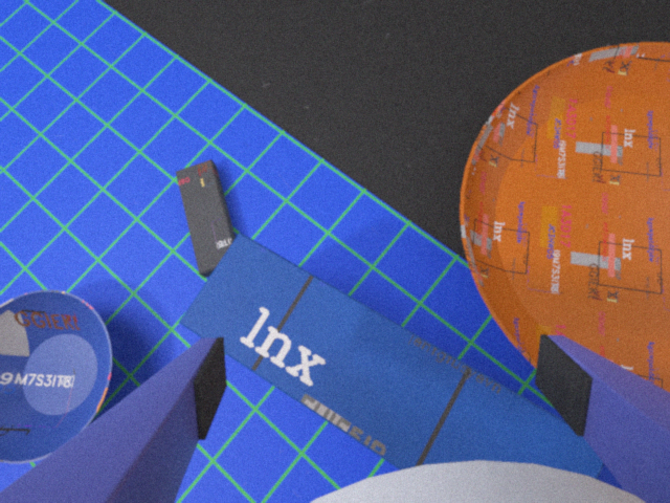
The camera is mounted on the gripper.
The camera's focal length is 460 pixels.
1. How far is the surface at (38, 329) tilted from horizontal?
43°
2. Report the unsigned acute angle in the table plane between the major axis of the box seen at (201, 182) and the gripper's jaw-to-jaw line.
73°
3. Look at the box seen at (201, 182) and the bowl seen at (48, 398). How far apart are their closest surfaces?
0.052 m
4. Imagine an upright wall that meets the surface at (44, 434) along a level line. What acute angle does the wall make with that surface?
45°
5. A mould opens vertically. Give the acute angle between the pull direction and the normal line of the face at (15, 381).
42°
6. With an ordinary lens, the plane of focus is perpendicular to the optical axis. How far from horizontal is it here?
18°
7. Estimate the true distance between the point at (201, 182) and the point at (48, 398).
0.141 m
